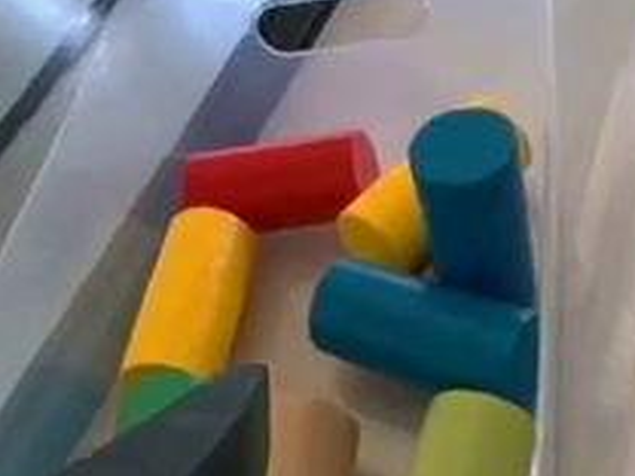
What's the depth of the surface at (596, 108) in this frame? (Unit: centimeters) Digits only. 34.8
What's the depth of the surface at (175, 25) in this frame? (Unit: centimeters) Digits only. 33.4
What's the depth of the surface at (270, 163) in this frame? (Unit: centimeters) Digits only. 33.2
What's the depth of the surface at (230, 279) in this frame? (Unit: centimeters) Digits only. 30.9
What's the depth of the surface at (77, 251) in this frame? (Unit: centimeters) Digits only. 30.6
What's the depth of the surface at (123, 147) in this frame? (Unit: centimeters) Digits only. 32.5
